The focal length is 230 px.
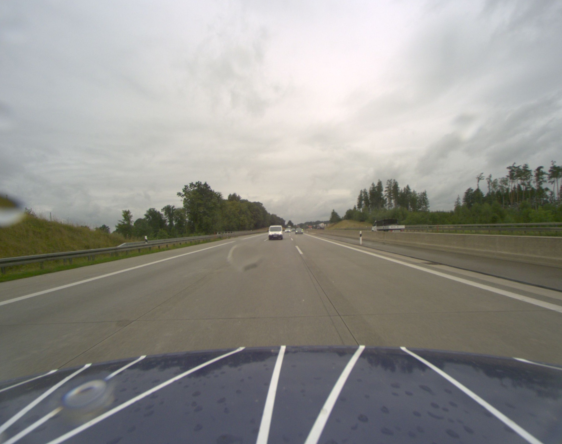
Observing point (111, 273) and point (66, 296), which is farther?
point (111, 273)

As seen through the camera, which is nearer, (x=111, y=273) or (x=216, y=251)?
(x=111, y=273)

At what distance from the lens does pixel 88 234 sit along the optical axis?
18.5 meters

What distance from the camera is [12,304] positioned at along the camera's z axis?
228 inches

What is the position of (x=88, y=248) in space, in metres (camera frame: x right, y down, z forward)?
(-13.80, 1.92, 16.89)

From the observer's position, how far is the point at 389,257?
11.3m

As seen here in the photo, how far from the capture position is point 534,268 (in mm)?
7361

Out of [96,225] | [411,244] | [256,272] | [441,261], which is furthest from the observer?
[96,225]

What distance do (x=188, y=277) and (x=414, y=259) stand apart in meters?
9.68

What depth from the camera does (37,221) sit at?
16430 millimetres

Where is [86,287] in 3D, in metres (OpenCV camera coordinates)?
(-6.03, 2.04, 7.27)

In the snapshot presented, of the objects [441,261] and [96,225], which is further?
[96,225]

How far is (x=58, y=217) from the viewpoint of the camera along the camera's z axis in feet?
58.3

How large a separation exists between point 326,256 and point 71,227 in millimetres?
19336

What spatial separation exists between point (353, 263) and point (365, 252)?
4.15m

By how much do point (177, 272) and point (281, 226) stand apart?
75.6 ft

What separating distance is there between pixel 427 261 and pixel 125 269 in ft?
43.6

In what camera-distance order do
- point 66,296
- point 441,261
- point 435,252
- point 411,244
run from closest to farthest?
point 66,296 < point 441,261 < point 435,252 < point 411,244

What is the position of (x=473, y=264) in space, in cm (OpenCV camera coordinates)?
(817, 180, 974)

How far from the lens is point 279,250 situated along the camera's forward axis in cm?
1689

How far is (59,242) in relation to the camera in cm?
1556

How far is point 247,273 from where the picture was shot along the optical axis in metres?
8.74

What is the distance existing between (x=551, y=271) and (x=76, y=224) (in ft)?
87.4
